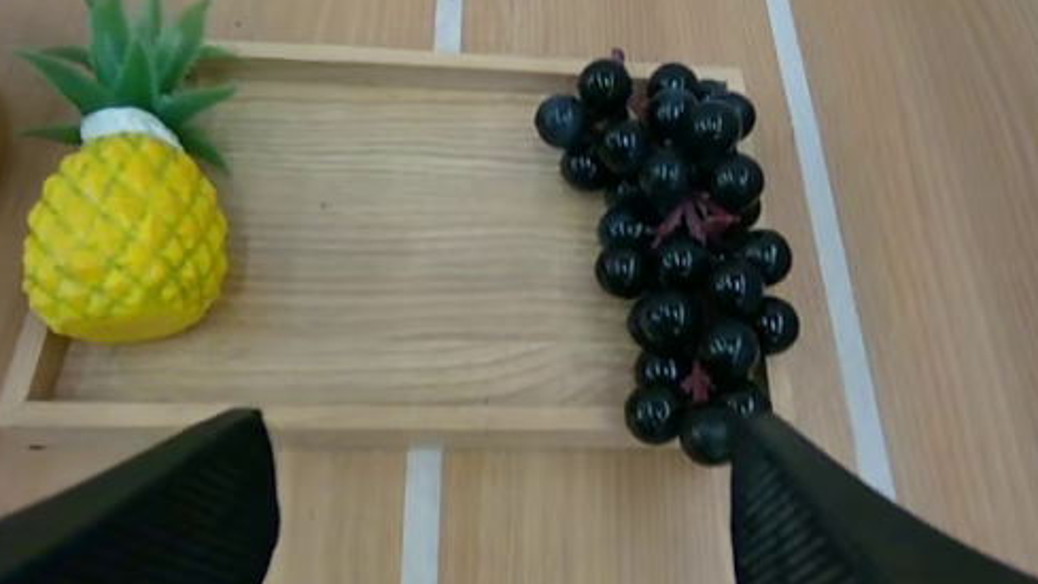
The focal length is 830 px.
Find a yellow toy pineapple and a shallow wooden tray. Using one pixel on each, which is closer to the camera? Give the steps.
Yellow toy pineapple: at (126, 247), depth ≈ 24.5 cm
Shallow wooden tray: at (412, 298), depth ≈ 30.8 cm
Compare the depths: 24.5 < 30.8
Closer to the camera: yellow toy pineapple
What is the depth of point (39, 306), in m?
0.25
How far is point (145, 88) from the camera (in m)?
0.28
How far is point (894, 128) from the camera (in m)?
0.39
